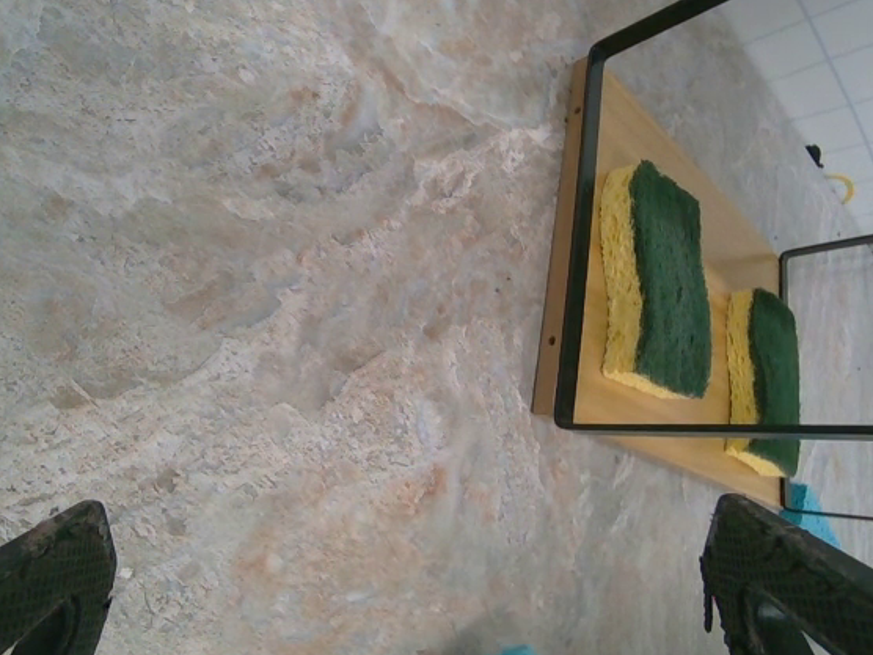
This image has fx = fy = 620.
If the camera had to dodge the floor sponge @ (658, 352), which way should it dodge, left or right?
Left
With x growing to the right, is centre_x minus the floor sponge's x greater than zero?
No
